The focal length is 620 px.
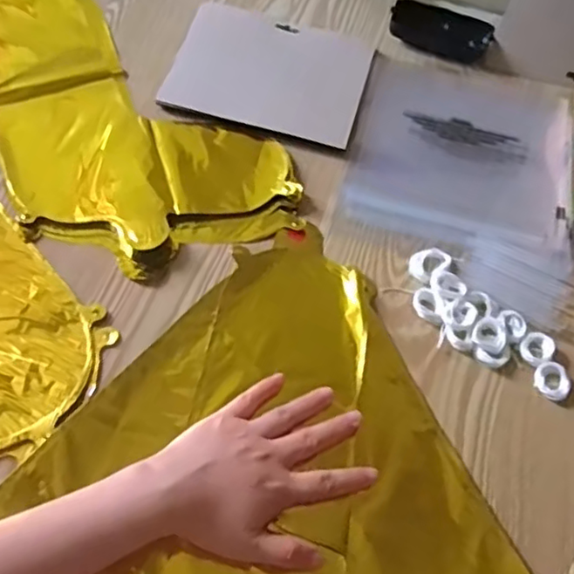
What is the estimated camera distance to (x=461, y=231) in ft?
1.941

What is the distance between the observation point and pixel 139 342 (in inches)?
18.92

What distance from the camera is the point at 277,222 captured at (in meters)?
0.557

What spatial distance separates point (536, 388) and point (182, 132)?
1.276 feet

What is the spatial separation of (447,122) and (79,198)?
0.378 metres

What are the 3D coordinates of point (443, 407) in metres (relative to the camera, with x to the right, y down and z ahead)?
(0.118, 0.092, 0.485)

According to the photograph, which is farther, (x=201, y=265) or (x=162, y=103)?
(x=162, y=103)

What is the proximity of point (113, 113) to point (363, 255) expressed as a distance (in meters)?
0.280

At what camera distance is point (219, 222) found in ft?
1.808

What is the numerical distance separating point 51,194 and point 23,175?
1.37 inches

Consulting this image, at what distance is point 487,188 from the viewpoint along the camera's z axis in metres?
0.620

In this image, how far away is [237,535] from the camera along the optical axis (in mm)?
387

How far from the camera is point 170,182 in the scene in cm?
56.1

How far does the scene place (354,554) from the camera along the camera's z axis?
1.363 ft

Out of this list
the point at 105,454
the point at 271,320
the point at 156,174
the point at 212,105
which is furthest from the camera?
the point at 212,105

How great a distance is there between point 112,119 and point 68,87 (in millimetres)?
73

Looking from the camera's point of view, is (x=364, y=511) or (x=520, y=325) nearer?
(x=364, y=511)

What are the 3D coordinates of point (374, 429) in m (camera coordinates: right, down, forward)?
(0.064, 0.106, 0.467)

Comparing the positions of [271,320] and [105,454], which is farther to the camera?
[271,320]

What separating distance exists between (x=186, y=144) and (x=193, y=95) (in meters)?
0.064

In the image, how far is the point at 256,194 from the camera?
565 mm

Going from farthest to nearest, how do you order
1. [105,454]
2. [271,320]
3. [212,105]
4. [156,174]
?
[212,105] → [156,174] → [271,320] → [105,454]

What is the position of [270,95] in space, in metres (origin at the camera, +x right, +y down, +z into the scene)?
(-0.018, -0.194, 0.632)
